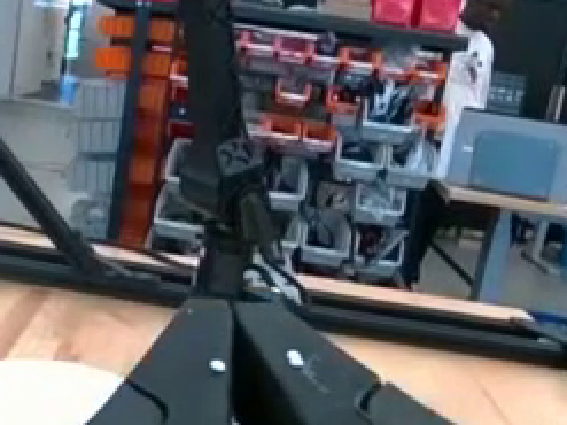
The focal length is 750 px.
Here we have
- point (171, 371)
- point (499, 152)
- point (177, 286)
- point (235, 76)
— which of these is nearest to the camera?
point (171, 371)

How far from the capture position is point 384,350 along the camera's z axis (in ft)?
2.467

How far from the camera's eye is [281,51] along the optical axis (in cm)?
223.4

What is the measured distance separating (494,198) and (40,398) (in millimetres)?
1834

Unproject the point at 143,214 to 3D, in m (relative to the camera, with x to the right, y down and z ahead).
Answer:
(-0.509, 0.009, 2.648)

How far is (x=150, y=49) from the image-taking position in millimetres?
2551

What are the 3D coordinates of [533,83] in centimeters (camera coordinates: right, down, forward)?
(136.5, -72.3, 443.9)

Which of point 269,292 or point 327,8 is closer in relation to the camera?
point 269,292

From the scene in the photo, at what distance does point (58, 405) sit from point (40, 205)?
0.293 meters

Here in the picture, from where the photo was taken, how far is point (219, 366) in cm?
7.9

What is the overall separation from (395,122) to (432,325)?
1.536m

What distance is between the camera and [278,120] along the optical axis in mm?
2296

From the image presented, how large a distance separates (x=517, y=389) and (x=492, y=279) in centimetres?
186.4

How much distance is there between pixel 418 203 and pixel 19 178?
1.785 m

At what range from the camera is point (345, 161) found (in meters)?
2.231

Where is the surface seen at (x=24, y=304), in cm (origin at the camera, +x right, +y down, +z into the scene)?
(-24.7, 8.8, 68.3)

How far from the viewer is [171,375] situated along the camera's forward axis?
0.251 feet

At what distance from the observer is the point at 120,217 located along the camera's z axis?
2635 millimetres

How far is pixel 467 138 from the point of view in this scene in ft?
7.461

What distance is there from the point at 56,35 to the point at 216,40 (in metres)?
3.723

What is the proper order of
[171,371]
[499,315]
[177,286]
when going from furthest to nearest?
1. [499,315]
2. [177,286]
3. [171,371]

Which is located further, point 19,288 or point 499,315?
point 499,315
